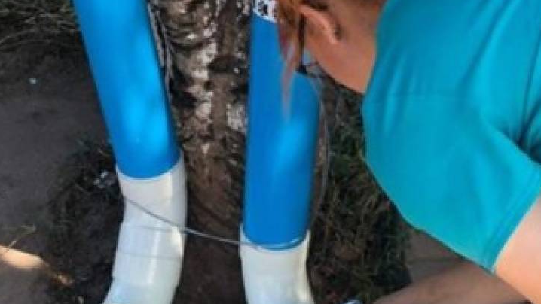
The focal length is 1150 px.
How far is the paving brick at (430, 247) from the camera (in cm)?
316.6
